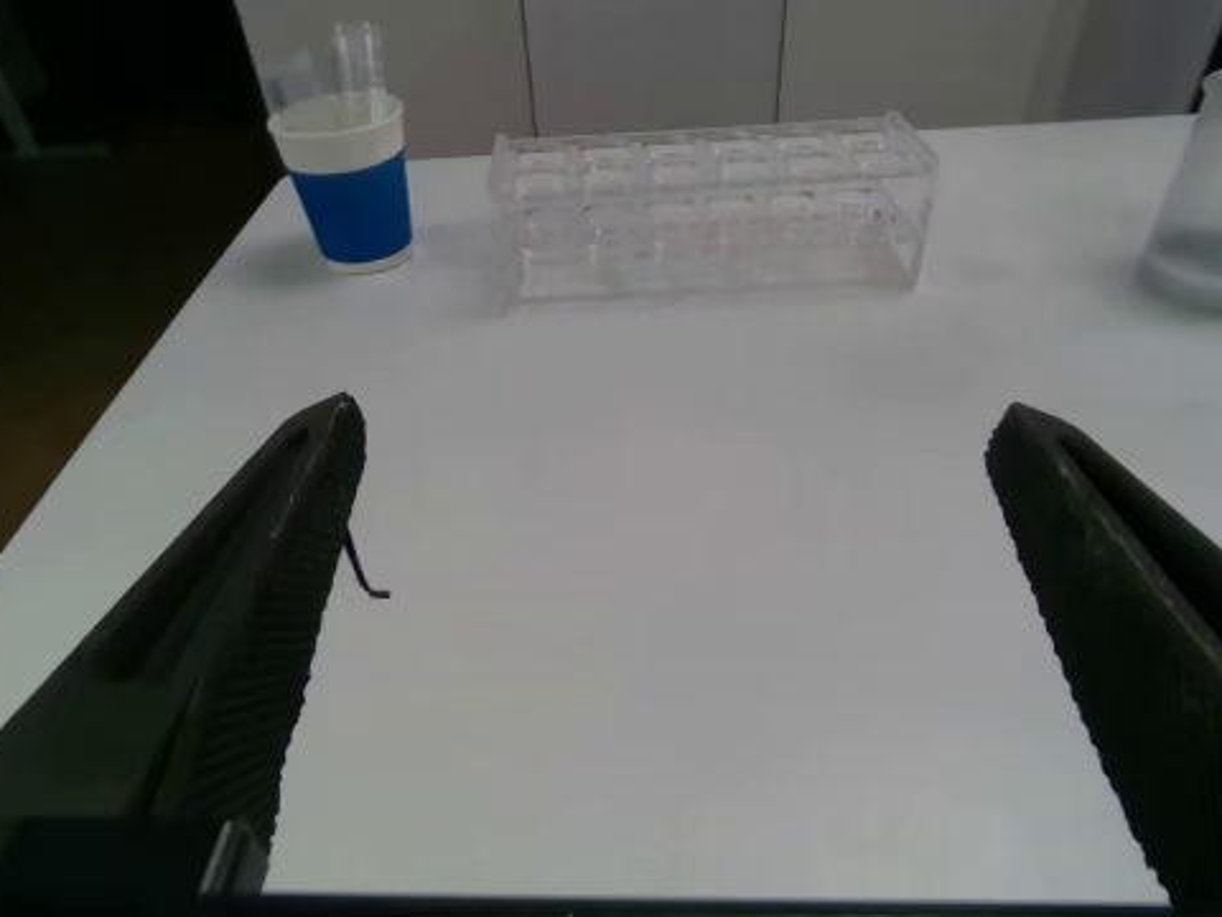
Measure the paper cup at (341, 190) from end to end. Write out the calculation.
Actual size ≈ 10.1 cm
Endpoints: (333, 99), (348, 271)
Size in pixels = √((348 − 333)² + (271 − 99)²) = 173 px
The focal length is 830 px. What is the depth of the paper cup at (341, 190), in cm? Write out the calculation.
Depth = focal length × actual size ÷ size in pixels = 830 × 10.1 ÷ 173 = 48.5 cm
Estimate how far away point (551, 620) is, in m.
0.306
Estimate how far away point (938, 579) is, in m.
0.310
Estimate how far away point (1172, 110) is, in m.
1.189
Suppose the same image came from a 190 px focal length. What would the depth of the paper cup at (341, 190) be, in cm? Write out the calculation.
Depth = focal length × actual size ÷ size in pixels = 190 × 10.1 ÷ 173 = 11.1 cm
